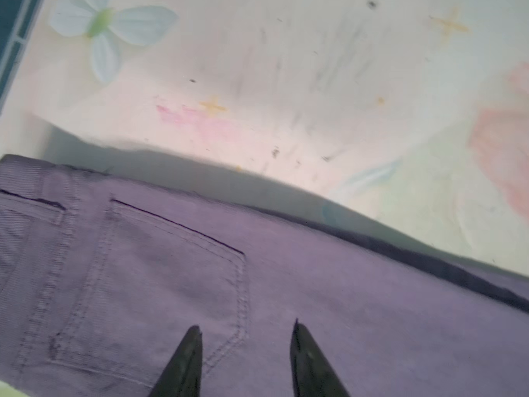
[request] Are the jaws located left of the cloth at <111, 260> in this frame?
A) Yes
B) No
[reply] B)
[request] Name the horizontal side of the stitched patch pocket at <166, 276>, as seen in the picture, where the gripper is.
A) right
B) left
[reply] A)
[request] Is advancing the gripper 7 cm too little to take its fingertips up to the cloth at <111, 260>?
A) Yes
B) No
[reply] A)
